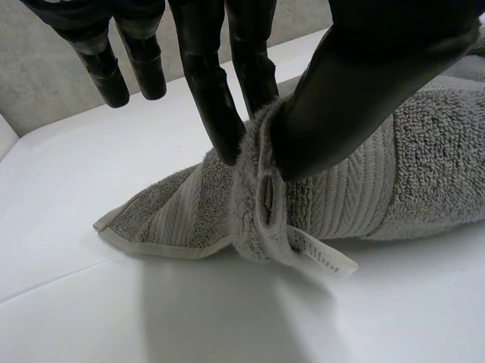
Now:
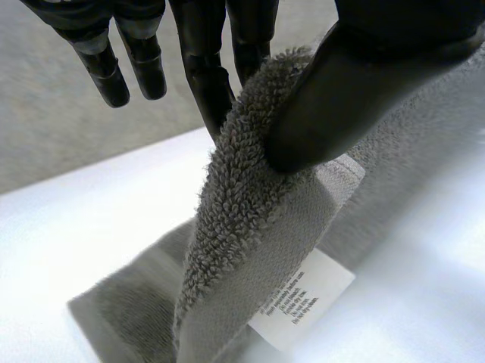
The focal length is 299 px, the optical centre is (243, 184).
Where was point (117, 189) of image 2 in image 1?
[183, 102]
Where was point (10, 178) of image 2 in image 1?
[90, 95]
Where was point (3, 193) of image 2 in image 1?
[84, 111]
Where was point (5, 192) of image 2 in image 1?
[86, 109]
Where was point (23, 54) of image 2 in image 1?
out of view
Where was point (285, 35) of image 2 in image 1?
out of view
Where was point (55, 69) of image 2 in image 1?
out of view
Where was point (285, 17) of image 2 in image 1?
out of view
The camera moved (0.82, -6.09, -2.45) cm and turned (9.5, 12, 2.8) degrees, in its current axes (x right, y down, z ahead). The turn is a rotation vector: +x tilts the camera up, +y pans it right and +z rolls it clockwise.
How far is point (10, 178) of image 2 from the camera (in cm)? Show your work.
In image 1: (90, 95)
Lens distortion: small
Corrected for the turn = (90, 95) rotated by (-9.5, -12, -2.8) degrees = (4, 148)
Shift in y = 148 − 178 = -30 px
Pixels from centre = 148 − 184 = -36 px
Depth = (focal length × move down − pixels from centre × move ahead) / shift = (299 × (-6.09) − (-36) × (-2.45)) / (-30) = (-1820.91 − 88.2) / (-30) = -1909.11 / (-30) = 63.6 cm
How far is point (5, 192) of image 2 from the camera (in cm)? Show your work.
In image 1: (86, 109)
Lens distortion: small
Corrected for the turn = (86, 109) rotated by (-9.5, -12, -2.8) degrees = (-2, 163)
Shift in y = 163 − 192 = -29 px
Pixels from centre = 163 − 184 = -21 px
Depth = (focal length × move down − pixels from centre × move ahead) / shift = (299 × (-6.09) − (-21) × (-2.45)) / (-29) = (-1820.91 − 51.45) / (-29) = -1872.36 / (-29) = 64.6 cm
